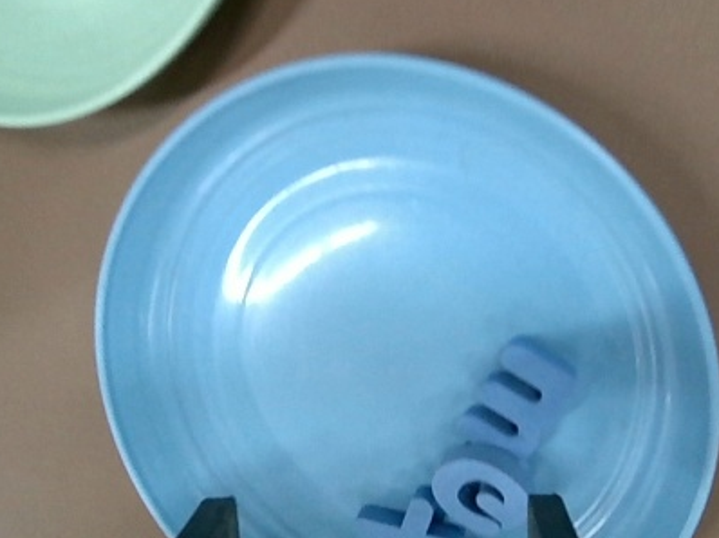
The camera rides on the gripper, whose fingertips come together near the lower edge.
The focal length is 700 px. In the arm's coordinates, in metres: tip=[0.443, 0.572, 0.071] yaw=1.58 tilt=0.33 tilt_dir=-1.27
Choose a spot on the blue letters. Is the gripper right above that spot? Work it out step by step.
Blue letters: at (470, 477)
Where the gripper would land: (458, 409)
Gap right in the image ≈ 0.006 m
Gap up in the image ≈ -0.020 m
Image right, in the arm's axes = (cos(yaw), sin(yaw)) = (cos(1.58), sin(1.58)) = (-0.009, 1.000)
Image up, in the arm's axes = (-sin(yaw), cos(yaw)) = (-1.000, -0.009)
Move = gap right * image right + gap up * image up = 0.006 * (-0.009, 1.000) + (-0.020) * (-1.000, -0.009) = (0.020, 0.006) m
Goal = tip + move = (0.443, 0.572) + (0.020, 0.006) = (0.463, 0.578) m
Length of the move = sqrt(0.020^2 + 0.006^2) = 0.021 m
Lined up (within 0.02 m)? 0.021 >= 0.02, so no
